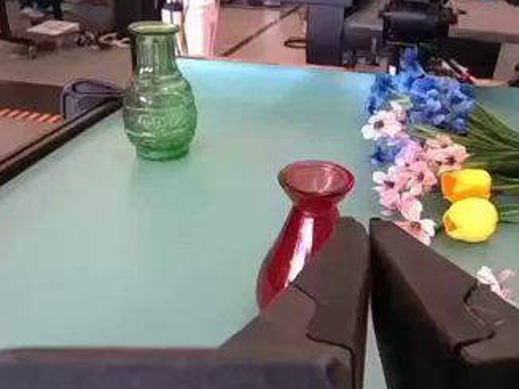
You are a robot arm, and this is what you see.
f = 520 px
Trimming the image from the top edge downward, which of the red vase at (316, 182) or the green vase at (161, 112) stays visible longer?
The red vase
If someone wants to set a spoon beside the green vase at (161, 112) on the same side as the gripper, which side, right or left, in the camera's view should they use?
Right
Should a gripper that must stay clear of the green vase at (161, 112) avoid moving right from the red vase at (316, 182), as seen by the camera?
No
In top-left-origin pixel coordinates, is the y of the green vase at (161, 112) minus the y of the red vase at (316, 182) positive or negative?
Negative
